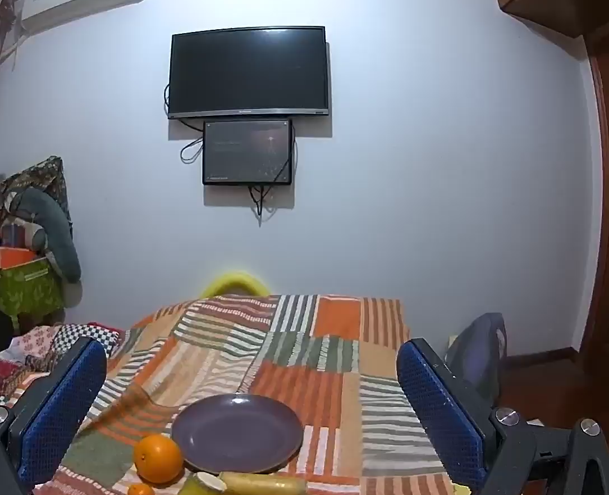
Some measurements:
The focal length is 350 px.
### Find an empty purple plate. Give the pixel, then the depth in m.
(236, 431), 0.47m

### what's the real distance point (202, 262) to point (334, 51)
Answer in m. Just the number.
1.18

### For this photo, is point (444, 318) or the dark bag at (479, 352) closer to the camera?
dark bag at (479, 352)

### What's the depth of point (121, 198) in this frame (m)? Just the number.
1.52

